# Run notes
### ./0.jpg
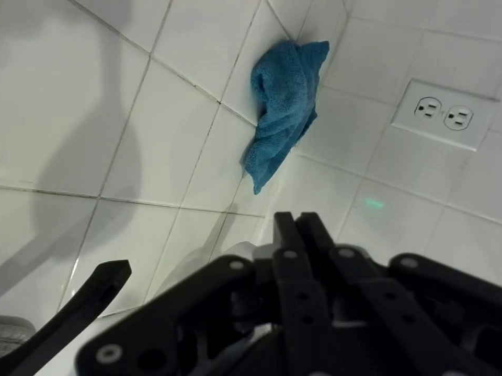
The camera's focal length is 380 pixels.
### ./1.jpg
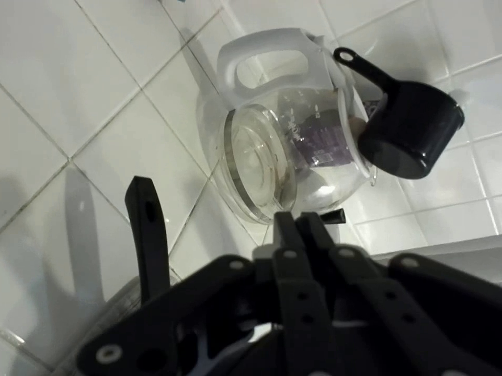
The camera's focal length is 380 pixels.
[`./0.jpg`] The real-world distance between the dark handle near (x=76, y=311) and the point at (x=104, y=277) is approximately 2.6 centimetres.
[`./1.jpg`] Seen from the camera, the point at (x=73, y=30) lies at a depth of 30.3 centimetres.
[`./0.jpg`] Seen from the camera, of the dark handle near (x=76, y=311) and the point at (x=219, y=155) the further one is the point at (x=219, y=155).
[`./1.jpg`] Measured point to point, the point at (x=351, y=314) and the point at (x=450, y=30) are 49.1 centimetres apart.
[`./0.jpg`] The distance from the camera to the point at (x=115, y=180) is 29.9 centimetres.
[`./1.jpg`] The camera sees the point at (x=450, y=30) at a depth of 48.6 centimetres.
